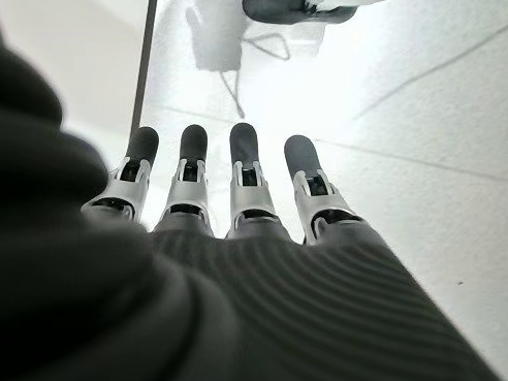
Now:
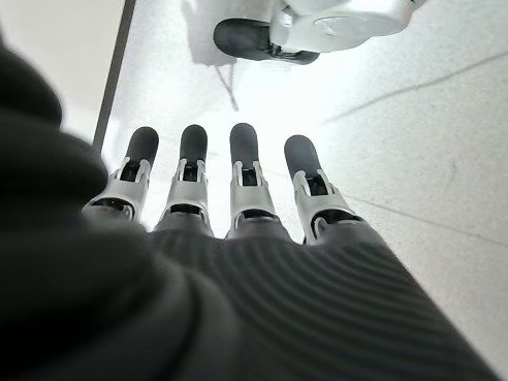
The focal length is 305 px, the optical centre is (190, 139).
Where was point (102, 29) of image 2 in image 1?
[132, 7]
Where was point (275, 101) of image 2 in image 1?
[311, 65]
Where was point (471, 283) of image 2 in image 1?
out of view
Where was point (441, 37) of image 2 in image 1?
out of view
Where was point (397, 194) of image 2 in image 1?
[451, 150]
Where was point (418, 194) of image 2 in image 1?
[475, 148]
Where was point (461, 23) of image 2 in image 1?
out of view
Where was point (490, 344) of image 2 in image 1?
out of view
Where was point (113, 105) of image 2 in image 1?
[146, 87]
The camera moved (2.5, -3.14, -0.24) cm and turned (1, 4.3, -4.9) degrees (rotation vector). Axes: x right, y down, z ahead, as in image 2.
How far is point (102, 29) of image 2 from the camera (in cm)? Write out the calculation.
Match in image 1: (132, 7)
Lens distortion: small
With the camera's turn undone = (132, 7) rotated by (-1, -4.3, 4.9) degrees = (120, 6)
Disparity in y = 6 - 29 = -23 px
Pixels from centre = 6 - 139 = -133 px
Depth = (focal length * move down - pixels from centre * move ahead) / disparity = (305 * (-3.14) - (-133) * (-0.24)) / (-23) = (-957.7 - 31.92) / (-23) = -989.62 / (-23) = 43.0 cm
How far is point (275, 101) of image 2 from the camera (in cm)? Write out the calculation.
Match in image 1: (311, 65)
Lens distortion: small
With the camera's turn undone = (311, 65) rotated by (-1, -4.3, 4.9) degrees = (290, 82)
Disparity in y = 82 - 101 = -19 px
Pixels from centre = 82 - 139 = -57 px
Depth = (focal length * move down - pixels from centre * move ahead) / disparity = (305 * (-3.14) - (-57) * (-0.24)) / (-19) = (-957.7 - 13.68) / (-19) = -971.38 / (-19) = 51.1 cm
